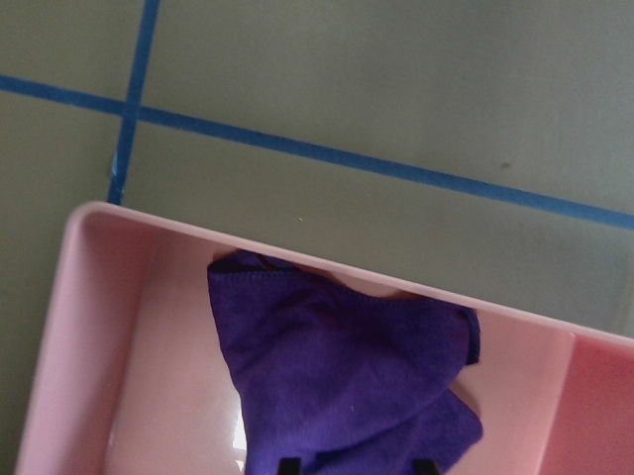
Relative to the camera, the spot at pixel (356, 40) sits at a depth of 31.6 centimetres.
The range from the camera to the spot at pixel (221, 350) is 31.5 centimetres.
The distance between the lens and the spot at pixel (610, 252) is 32.9 centimetres.
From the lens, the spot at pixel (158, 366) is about 32.0 centimetres away.
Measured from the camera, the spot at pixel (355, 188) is 32.2 centimetres away.
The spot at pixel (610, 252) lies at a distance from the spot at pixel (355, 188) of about 19.0 centimetres.
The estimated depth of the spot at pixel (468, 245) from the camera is 32.6 centimetres.
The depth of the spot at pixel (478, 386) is 32.9 centimetres.
